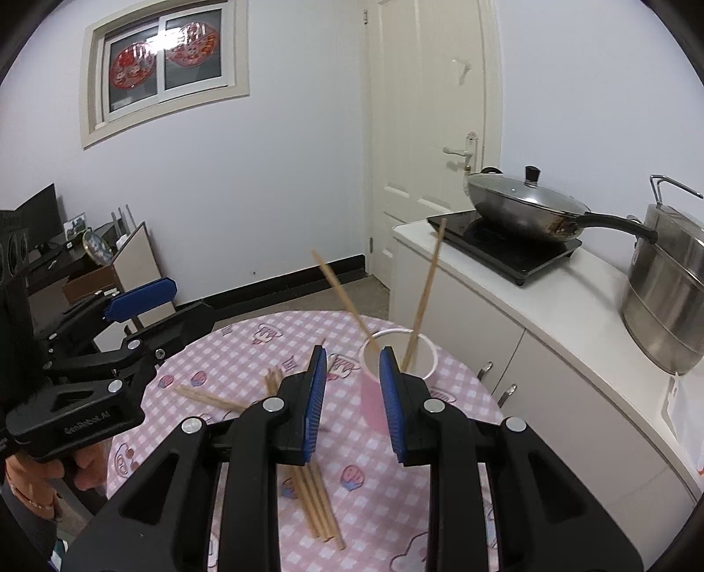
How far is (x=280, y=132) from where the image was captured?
1.32 meters

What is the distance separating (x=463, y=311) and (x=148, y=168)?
5.270ft

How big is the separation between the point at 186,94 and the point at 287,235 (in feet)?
3.66

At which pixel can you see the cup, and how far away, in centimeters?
(372, 403), 26.8 centimeters

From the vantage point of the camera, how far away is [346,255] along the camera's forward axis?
6.307 ft

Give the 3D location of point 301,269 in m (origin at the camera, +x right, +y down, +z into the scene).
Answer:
(-0.336, -0.114, 1.827)

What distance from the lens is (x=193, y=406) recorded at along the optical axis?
0.32m

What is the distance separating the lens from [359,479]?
24.6 cm

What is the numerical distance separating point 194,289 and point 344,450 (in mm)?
1616

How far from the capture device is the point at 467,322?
493 millimetres

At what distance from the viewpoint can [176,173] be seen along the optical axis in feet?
3.84

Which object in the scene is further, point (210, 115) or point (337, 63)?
point (337, 63)

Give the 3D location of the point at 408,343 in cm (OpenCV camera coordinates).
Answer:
(6.4, 6.4, 29.8)

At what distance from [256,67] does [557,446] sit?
1.87 meters

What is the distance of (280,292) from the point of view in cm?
180.6

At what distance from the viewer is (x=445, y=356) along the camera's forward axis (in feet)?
1.29

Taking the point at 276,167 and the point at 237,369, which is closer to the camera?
the point at 237,369

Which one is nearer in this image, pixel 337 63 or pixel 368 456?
pixel 368 456
